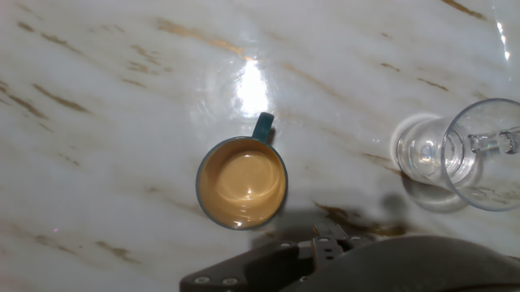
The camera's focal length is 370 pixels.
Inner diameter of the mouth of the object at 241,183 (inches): 3.0 inches
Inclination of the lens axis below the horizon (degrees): 89°
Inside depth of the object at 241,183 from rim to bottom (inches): 4.1 inches
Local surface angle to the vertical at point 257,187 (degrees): 88°
